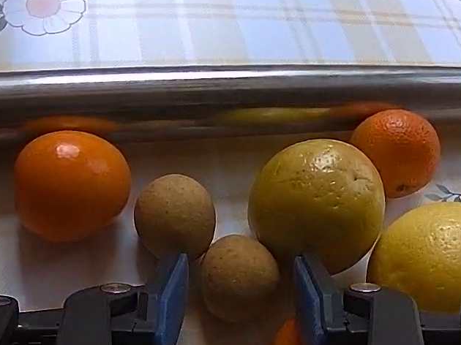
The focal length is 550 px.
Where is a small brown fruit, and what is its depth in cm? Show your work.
Location: (239, 276)
Edge pixels: (209, 313), (263, 245)
Size in pixels = √((263 - 209)² + (313 - 245)²) = 87 px
True size ≈ 2.8 cm
Depth = focal length × true size / size in pixels = 550 × 2.8 / 87 = 17.7 cm
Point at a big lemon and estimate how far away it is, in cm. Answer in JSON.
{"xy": [450, 258], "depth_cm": 15.6}
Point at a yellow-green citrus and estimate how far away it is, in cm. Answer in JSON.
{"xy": [316, 205], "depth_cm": 16.9}
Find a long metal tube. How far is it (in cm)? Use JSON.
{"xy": [249, 93], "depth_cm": 20.1}
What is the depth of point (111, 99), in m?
0.18
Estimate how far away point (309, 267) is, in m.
0.13
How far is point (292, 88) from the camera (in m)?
0.21
